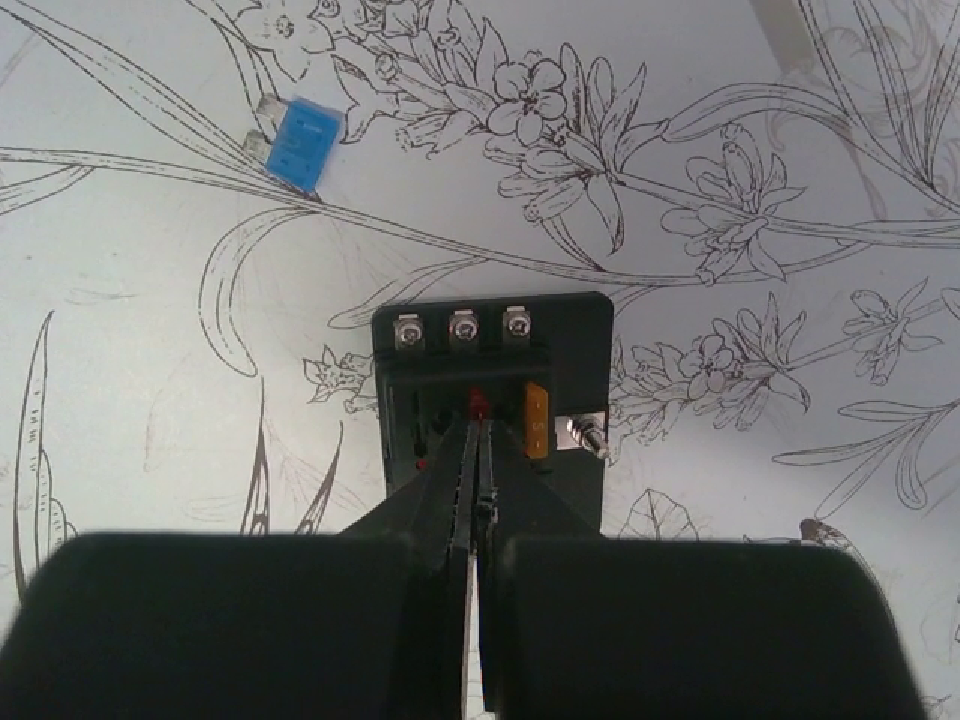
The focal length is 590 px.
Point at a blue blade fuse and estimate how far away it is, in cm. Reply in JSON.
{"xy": [308, 128], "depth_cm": 14.3}
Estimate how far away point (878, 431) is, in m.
0.22
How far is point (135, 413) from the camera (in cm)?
16.0
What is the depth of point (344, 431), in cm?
17.5
